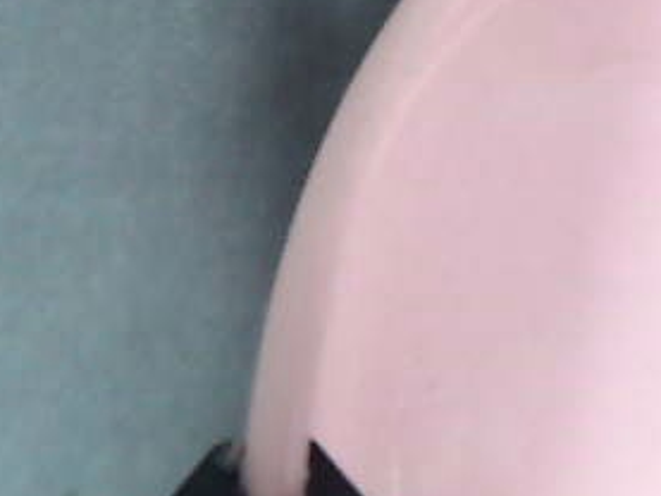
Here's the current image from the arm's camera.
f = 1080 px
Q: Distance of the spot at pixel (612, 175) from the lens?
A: 7.6 inches
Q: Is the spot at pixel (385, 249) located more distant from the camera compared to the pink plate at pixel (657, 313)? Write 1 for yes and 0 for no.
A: 0
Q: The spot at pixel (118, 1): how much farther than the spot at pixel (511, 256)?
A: 7.8 inches
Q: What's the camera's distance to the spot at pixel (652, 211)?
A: 7.7 inches
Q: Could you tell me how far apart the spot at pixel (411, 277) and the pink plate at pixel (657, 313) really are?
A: 2.0 inches
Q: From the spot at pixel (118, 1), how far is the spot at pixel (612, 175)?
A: 9.4 inches
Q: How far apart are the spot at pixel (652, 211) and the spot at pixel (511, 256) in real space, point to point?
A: 1.2 inches
